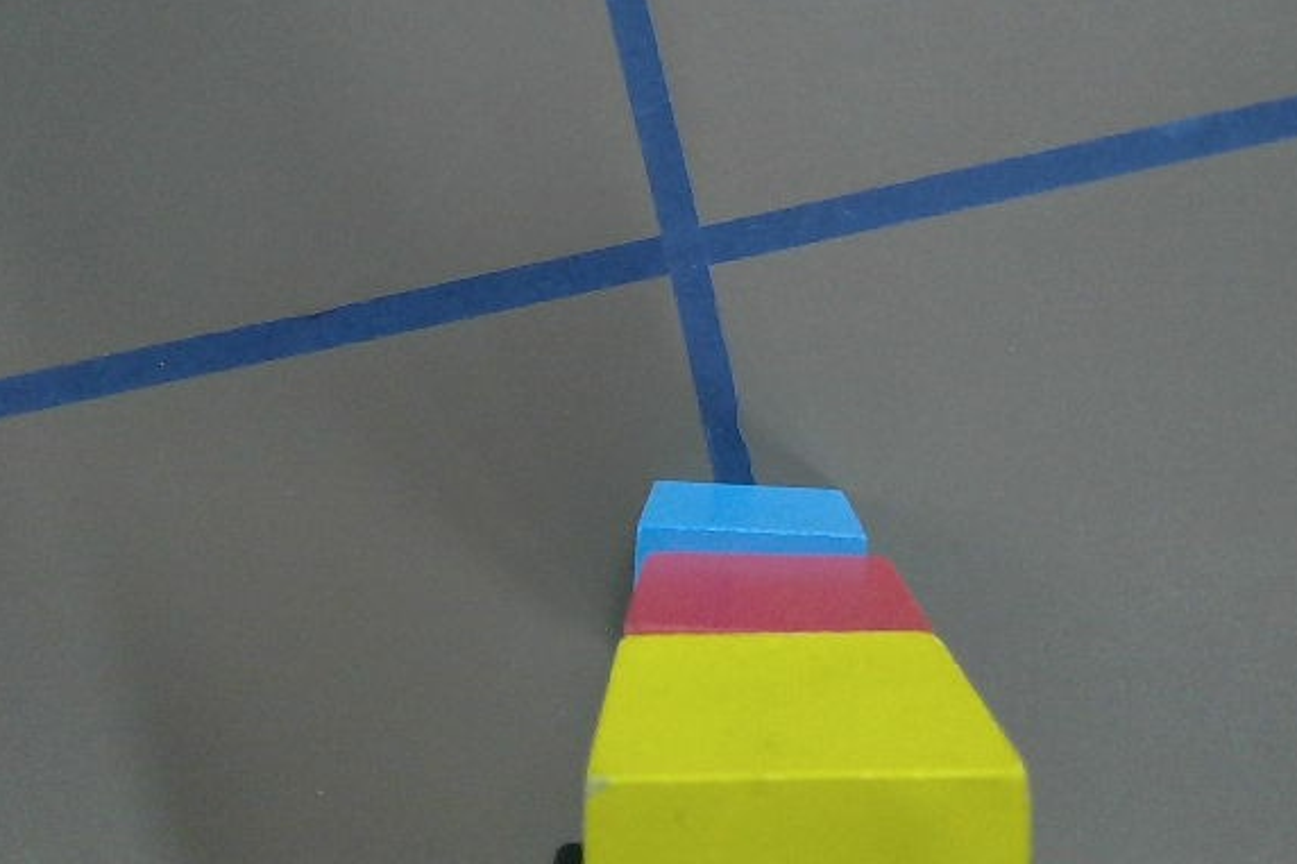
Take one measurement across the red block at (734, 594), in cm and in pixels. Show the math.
True size ≈ 4.9 cm
Edges: (636, 594), (910, 594)
Size in the image = 910 − 636 = 274 px
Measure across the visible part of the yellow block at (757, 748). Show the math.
True size ≈ 5.2 cm
Edges: (595, 748), (1012, 748)
Size in the image = 1012 − 595 = 417 px
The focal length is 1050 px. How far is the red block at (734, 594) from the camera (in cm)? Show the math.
Depth = focal length × true size ÷ size in the image = 1050 × 4.9 ÷ 274 = 18.8 cm
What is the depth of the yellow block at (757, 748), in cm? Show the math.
Depth = focal length × true size ÷ size in the image = 1050 × 5.2 ÷ 417 = 13.1 cm
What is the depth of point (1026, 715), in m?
0.269
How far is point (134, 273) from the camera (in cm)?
27.0
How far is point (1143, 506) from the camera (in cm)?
26.6
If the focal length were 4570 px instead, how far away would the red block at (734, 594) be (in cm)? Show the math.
Depth = focal length × true size ÷ size in the image = 4570 × 4.9 ÷ 274 = 81.7 cm
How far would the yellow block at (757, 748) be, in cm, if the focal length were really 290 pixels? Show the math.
Depth = focal length × true size ÷ size in the image = 290 × 5.2 ÷ 417 = 3.6 cm
